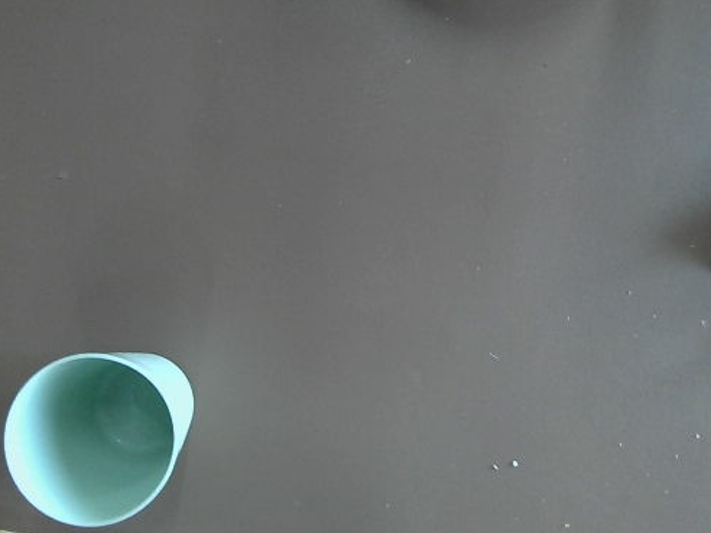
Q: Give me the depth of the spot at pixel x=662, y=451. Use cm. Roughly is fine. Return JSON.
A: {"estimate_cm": 38}
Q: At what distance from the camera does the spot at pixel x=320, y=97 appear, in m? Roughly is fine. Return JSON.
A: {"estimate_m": 0.38}
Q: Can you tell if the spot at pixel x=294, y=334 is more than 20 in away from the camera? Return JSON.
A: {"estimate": false}
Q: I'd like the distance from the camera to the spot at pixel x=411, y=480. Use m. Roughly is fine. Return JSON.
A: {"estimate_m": 0.38}
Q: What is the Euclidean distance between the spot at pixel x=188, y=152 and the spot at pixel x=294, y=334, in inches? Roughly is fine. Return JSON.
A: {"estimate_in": 5}
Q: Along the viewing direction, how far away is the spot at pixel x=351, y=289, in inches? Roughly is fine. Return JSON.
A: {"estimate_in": 15}
